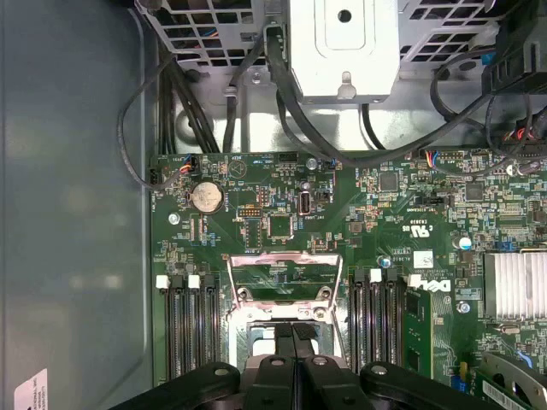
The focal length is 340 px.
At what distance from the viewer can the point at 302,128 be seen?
0.579 feet

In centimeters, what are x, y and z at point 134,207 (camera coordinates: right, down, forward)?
(-8.6, -0.1, 21.4)

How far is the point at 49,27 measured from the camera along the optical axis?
0.134 meters

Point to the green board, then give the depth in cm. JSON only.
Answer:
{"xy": [385, 221], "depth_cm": 22.9}

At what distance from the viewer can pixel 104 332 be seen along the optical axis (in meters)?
0.173

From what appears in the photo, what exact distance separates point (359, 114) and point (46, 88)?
0.622ft

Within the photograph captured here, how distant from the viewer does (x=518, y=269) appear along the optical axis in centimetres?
21.8

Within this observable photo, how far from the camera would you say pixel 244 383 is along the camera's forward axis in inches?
4.30

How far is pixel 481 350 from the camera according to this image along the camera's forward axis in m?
0.226

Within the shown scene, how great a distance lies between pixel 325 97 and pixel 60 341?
154 millimetres

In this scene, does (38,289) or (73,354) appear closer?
(38,289)

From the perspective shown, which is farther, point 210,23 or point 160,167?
point 160,167

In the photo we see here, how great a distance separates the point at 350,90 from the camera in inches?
5.89

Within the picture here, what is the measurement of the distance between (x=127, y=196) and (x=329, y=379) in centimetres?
15.9

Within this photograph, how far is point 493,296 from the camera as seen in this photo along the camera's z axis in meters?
0.218

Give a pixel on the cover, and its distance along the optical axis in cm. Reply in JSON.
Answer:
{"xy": [282, 258], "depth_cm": 22.8}

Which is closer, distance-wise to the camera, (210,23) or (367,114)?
(210,23)

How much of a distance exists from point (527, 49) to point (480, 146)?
0.090 meters

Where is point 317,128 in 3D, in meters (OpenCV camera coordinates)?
(0.033, -0.058, 0.244)
